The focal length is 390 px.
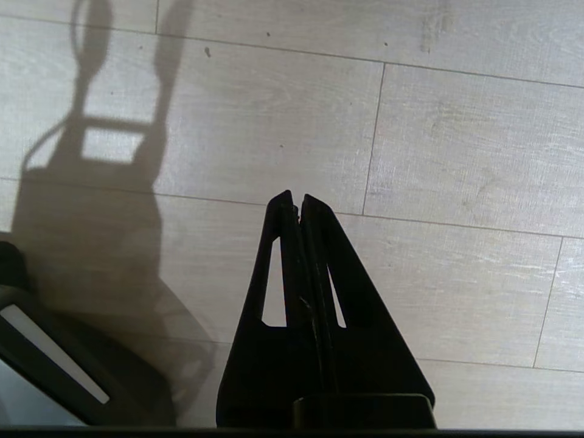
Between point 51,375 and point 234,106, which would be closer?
point 51,375

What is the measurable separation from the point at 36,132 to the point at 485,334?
0.671 metres

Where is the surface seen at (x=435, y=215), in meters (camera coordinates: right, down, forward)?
(0.194, -0.006, 0.542)

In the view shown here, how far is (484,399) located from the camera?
59.6 cm

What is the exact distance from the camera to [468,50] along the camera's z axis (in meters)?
0.510

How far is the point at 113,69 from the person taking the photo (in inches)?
18.50

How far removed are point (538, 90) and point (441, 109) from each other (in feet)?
0.431

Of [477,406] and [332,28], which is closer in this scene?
[332,28]

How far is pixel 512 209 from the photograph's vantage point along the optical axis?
1.811ft

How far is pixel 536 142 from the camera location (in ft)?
1.770

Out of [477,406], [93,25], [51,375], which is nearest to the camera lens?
[51,375]

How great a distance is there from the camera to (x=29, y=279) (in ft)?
1.630

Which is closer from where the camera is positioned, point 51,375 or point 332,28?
point 51,375

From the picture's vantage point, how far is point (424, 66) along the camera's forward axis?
1.667 ft

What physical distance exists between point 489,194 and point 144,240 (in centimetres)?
46.9

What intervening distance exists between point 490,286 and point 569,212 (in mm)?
149

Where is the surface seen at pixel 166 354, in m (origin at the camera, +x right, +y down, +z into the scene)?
(-0.176, 0.189, 0.533)

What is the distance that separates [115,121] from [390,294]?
1.421ft

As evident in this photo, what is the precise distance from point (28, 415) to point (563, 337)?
67.4 cm

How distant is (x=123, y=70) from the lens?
47.1 centimetres

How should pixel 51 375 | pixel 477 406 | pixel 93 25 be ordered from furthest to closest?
pixel 477 406 > pixel 93 25 > pixel 51 375

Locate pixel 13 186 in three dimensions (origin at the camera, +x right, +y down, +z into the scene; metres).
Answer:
(-0.360, -0.042, 0.479)

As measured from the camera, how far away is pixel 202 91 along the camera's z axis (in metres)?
0.485
